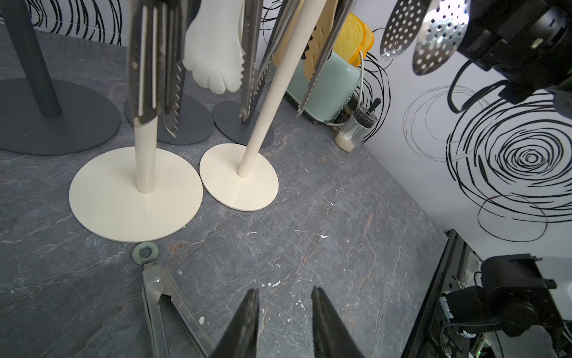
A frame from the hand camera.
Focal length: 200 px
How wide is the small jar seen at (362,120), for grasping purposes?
Best guess: 62 millimeters.
